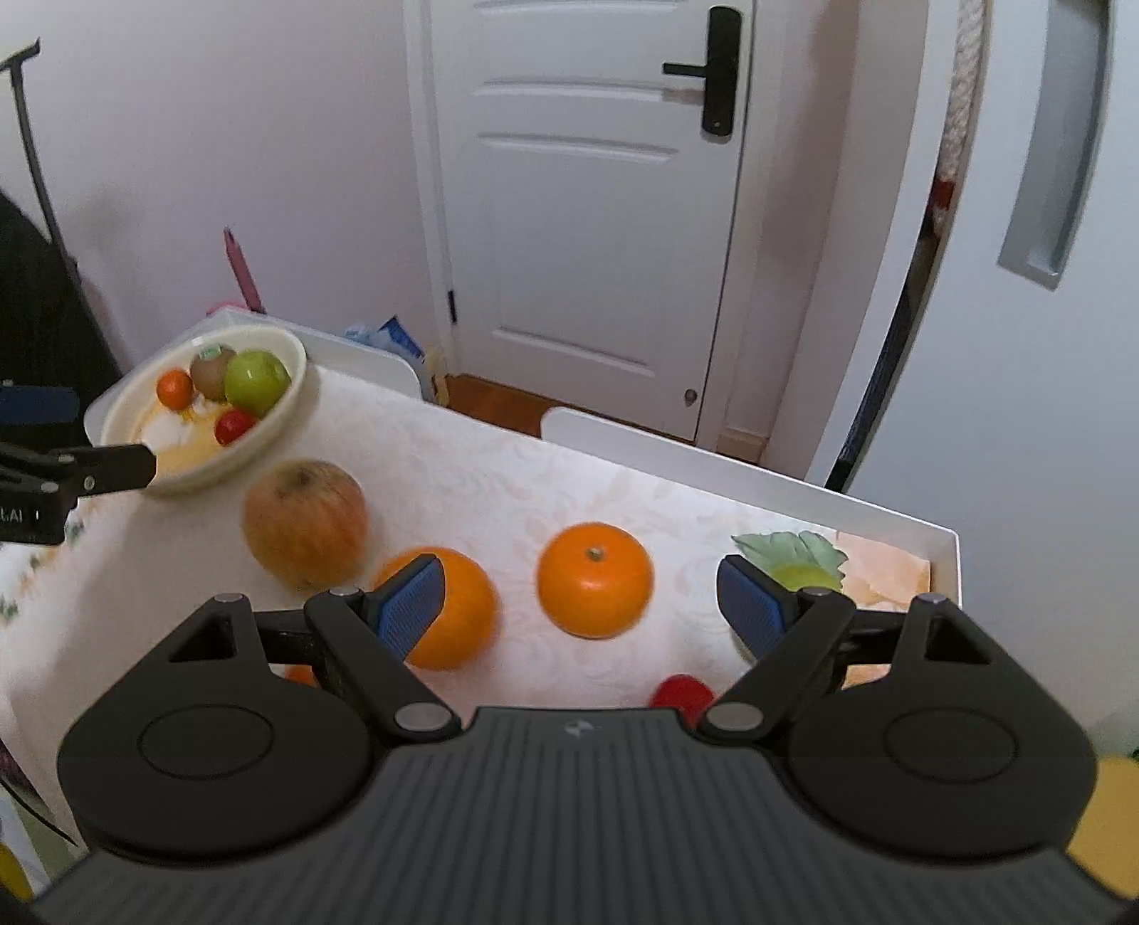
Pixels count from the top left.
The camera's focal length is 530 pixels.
In this image, is the orange at (595, 573) narrower than 10 centimeters?
Yes.
Report the depth value at the bowl. Roughly is fine.
36 centimeters.
Which is nearer to the camera, would you say: the orange at (595, 573) or the apple at (258, 380)?
The orange.
